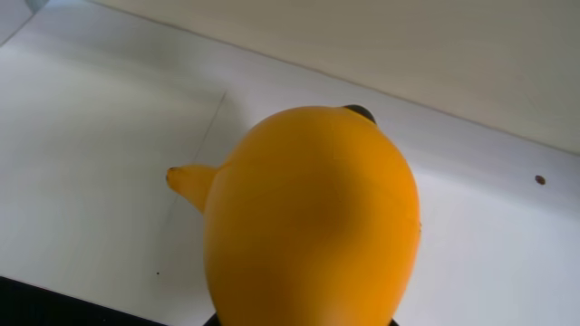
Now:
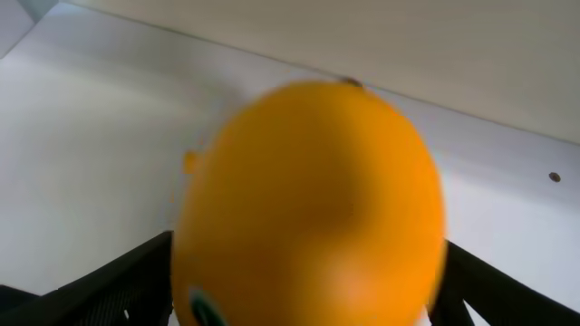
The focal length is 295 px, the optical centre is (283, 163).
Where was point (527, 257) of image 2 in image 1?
[511, 257]
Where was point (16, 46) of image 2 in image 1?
[14, 36]
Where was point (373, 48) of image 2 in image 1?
[369, 50]
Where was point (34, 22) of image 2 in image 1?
[33, 12]
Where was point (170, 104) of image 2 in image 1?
[168, 99]
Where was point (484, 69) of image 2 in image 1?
[475, 73]
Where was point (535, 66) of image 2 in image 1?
[523, 72]
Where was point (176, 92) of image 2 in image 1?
[174, 87]
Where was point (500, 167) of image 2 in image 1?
[489, 169]
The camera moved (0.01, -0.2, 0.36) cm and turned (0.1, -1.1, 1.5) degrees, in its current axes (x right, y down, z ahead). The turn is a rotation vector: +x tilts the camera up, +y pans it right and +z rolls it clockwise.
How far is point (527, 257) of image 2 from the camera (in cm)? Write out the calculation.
Same point in image 1: (511, 257)
Lens distortion: small
Corrected for the turn = (511, 257) rotated by (-0.1, 1.1, -1.5) degrees = (523, 253)
Shift in x = 523 - 527 = -4 px, too small to triangulate
Depth by eye: about 17.7 cm
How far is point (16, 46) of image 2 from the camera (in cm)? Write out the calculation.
Same point in image 1: (14, 36)
Lens distortion: small
Corrected for the turn = (14, 36) rotated by (-0.1, 1.1, -1.5) degrees = (21, 46)
Shift in x = 21 - 16 = 5 px, too small to triangulate
Depth by eye: about 20.9 cm
